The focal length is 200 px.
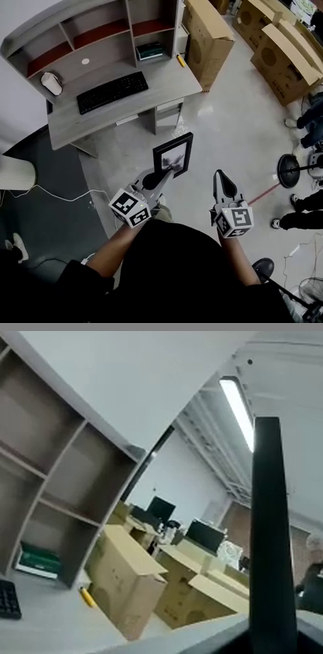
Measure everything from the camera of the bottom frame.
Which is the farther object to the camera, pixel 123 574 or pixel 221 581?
pixel 221 581

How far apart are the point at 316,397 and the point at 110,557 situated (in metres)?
2.297

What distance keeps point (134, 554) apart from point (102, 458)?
2.250 feet

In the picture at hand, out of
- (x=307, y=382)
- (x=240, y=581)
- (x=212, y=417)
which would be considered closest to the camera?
(x=307, y=382)

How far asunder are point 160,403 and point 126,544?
3.108 feet

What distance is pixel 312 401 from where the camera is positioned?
1665 millimetres

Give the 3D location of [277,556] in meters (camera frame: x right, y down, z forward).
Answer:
(0.043, 0.025, 0.069)

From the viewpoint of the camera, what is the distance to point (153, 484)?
4.512 m

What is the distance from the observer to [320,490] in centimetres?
282.6

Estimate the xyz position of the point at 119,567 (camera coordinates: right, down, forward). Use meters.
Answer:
(-0.266, 0.425, 1.265)

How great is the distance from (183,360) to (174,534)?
260.1 centimetres

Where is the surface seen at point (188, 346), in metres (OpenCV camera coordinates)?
(0.067, -0.700, 0.932)

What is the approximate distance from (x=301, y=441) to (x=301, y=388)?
884mm

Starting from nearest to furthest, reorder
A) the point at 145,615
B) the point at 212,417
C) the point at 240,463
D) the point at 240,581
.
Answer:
the point at 145,615
the point at 240,581
the point at 212,417
the point at 240,463

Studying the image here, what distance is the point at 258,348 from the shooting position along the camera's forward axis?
1.668 m

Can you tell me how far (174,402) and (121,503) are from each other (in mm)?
2249

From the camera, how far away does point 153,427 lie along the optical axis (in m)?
1.004

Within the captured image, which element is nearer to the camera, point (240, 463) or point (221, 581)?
point (221, 581)

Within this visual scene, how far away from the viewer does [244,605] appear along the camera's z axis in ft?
5.455

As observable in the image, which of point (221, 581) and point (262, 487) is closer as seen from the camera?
point (262, 487)

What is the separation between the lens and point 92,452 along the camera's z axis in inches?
34.66

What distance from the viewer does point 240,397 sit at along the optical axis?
1.837 m

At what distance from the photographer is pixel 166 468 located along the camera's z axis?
4592 mm
